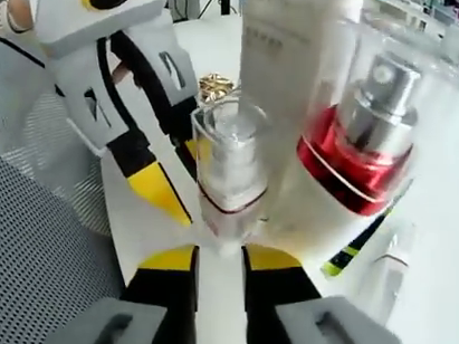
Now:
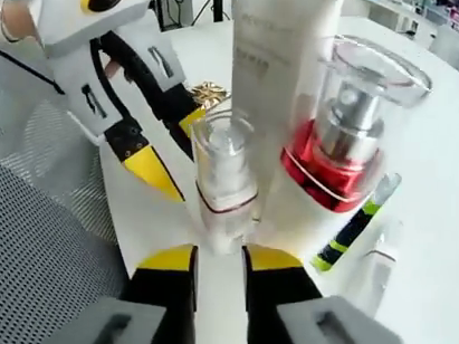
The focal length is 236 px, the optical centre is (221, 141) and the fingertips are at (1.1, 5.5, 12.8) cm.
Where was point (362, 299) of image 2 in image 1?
[373, 307]
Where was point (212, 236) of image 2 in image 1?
[216, 237]
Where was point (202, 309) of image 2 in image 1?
[203, 310]
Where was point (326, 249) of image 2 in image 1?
[338, 253]
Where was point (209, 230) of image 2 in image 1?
[213, 231]
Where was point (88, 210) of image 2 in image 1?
[89, 205]
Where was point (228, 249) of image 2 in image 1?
[233, 251]
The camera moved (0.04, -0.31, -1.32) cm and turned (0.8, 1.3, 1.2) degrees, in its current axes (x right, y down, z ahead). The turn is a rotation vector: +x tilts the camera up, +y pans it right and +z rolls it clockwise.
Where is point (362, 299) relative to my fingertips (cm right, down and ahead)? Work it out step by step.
Match in image 1: (373, 307)
Lens distortion: too large to triangulate
Depth by eye ≈ 11.3 cm
Right of the camera ≈ 9.8 cm
Down from the camera ≈ 11.0 cm
From the fingertips = (right, down, depth) - fingertips = (9.8, 11.0, 11.3) - (1.1, 5.5, 12.8) = (8.7, 5.5, -1.5) cm
Would the fingertips close on that exact spot? no
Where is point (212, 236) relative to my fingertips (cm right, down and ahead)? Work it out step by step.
Match in image 1: (216, 237)
Lens distortion: small
Without the rotation = (216, 237) rotated by (-0.8, -1.3, -1.2) degrees = (213, 241)
Disparity in y = 241 - 236 = 5 px, too small to triangulate
Depth by eye ≈ 14.4 cm
Right of the camera ≈ -0.5 cm
Down from the camera ≈ 6.1 cm
From the fingertips = (right, down, depth) - fingertips = (-0.5, 6.1, 14.4) - (1.1, 5.5, 12.8) = (-1.6, 0.6, 1.6) cm
Would the fingertips close on that exact spot? no
